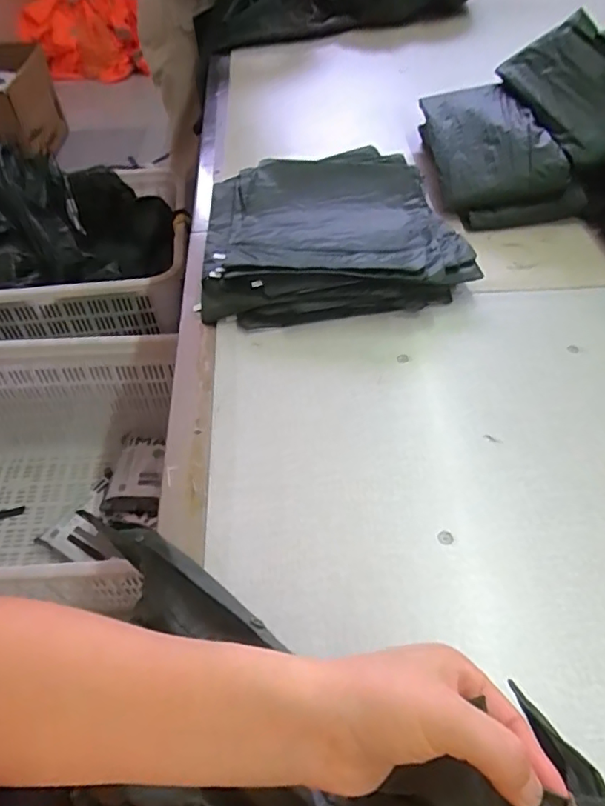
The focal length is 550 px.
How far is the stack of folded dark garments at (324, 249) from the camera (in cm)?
83.5
